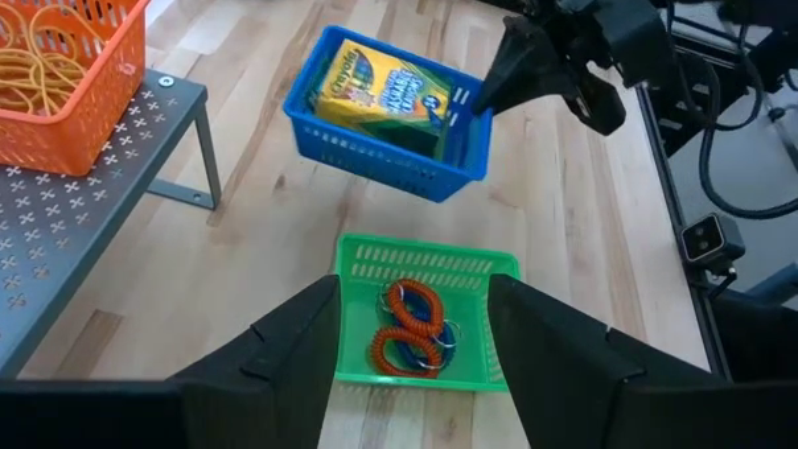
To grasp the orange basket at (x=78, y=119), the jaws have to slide left.
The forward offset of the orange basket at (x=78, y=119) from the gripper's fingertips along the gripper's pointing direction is 4.2 in.
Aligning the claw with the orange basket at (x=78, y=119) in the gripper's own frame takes 6.0 in to the left and 1.2 in up.
